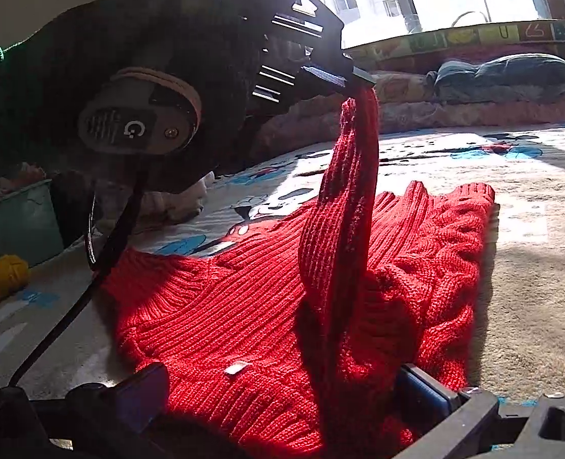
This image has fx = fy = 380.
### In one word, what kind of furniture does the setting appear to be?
bed

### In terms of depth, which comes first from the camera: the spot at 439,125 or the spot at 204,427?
spot at 204,427

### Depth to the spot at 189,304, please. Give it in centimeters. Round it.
28

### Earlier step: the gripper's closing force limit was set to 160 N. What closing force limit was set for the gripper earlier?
160 N

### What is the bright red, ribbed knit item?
a sweater

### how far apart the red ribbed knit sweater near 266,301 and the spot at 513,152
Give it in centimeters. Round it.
59

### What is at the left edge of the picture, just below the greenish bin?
a yellow object

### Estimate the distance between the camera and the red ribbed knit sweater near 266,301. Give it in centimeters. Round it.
26

